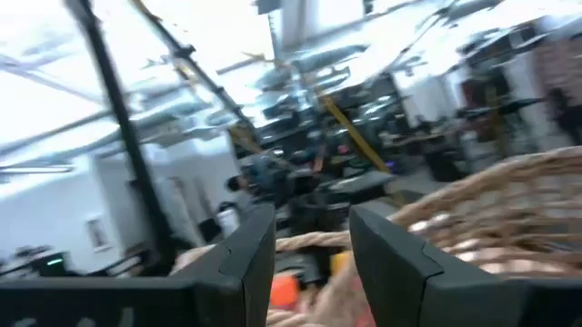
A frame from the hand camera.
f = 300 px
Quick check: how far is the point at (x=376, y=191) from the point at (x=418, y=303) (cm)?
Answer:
The distance is about 104.8 cm.
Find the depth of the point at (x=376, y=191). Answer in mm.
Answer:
Maybe 1069 mm.
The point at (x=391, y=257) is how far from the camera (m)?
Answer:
The point at (x=391, y=257) sits about 0.075 m away.
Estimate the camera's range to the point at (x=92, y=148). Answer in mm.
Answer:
Roughly 4664 mm.
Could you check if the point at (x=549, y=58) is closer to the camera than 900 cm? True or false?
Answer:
True.
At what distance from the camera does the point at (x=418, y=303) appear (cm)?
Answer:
Roughly 6.3 cm.
